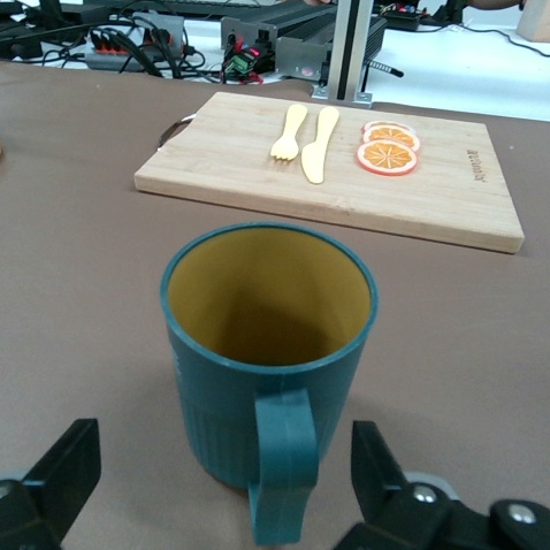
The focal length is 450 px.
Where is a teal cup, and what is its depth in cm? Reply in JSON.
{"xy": [268, 303], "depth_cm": 22.9}
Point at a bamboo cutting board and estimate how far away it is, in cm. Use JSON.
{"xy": [452, 199], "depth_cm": 38.1}
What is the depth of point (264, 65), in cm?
71.5
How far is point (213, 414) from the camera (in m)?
0.165
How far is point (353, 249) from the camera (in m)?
0.352
